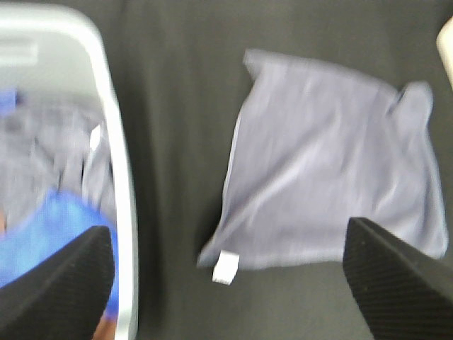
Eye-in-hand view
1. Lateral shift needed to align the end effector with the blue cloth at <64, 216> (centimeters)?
The arm's lateral step to align the jaws with the blue cloth at <64, 216> is 17.7 cm to the left.
